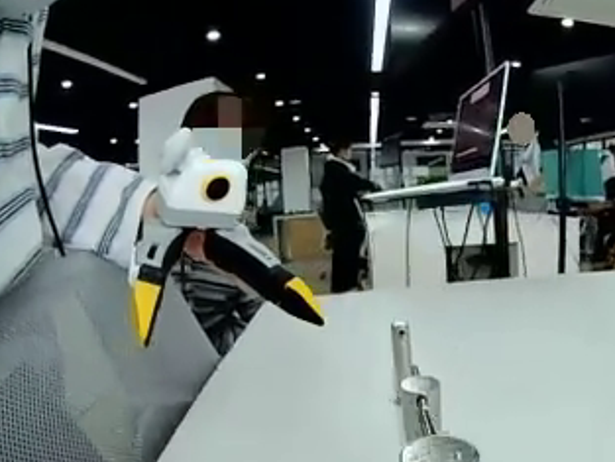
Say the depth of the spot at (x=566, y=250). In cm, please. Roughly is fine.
193 cm

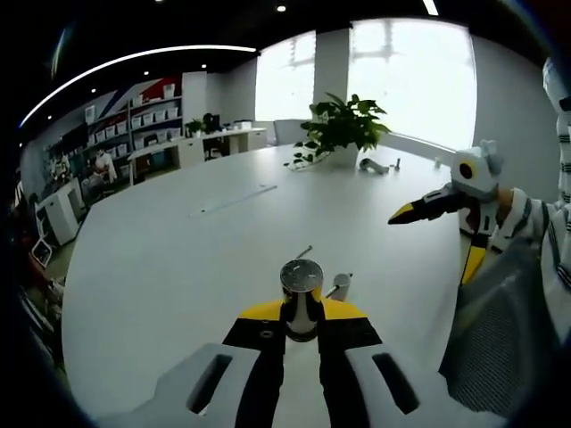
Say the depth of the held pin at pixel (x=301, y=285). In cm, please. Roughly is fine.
8 cm

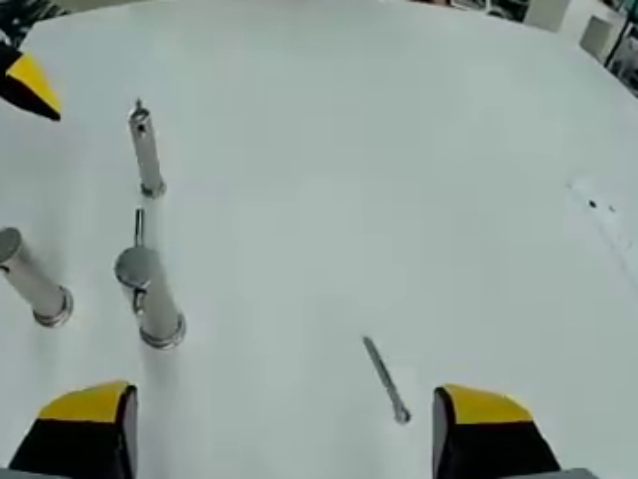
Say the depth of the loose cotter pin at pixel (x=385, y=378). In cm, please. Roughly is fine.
20 cm

